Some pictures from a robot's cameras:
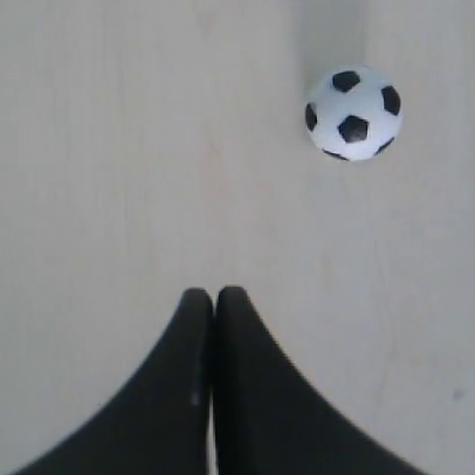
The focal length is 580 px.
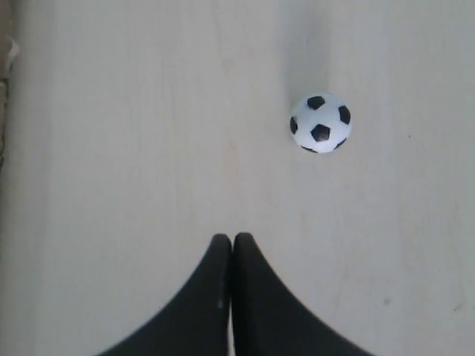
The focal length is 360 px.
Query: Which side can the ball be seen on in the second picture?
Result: Right
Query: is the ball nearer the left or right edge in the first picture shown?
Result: Right
